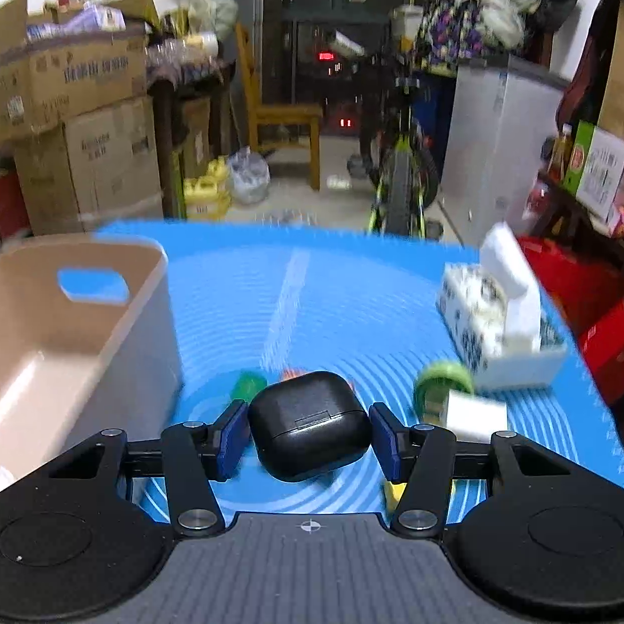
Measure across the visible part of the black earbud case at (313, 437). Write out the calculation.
Real span ≈ 3.6 cm
Opposite edges: (293, 378), (325, 472)
Apparent span = √((325 − 293)² + (472 − 378)²) = 99 px
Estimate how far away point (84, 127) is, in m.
0.708
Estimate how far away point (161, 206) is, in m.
1.172
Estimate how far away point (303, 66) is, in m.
2.468
